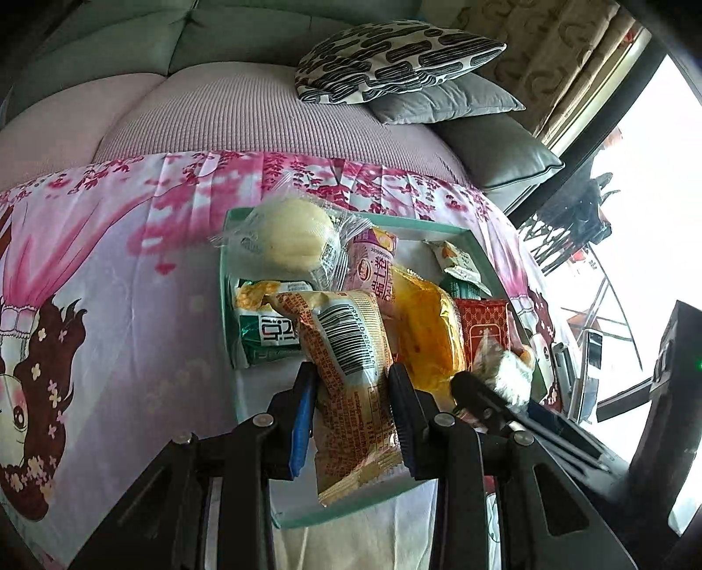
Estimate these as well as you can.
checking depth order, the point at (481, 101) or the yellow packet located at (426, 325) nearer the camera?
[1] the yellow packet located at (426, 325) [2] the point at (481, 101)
[1]
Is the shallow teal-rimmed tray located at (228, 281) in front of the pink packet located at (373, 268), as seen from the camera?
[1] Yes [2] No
[1]
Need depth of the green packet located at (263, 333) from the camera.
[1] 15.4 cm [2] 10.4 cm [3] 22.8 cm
[1]
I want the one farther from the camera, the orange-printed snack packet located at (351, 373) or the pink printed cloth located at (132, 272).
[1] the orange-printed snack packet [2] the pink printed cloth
[2]
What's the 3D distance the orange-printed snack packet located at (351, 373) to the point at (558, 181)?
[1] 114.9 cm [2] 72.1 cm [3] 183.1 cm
[1]
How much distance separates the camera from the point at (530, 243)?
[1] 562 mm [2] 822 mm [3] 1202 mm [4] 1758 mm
[3]
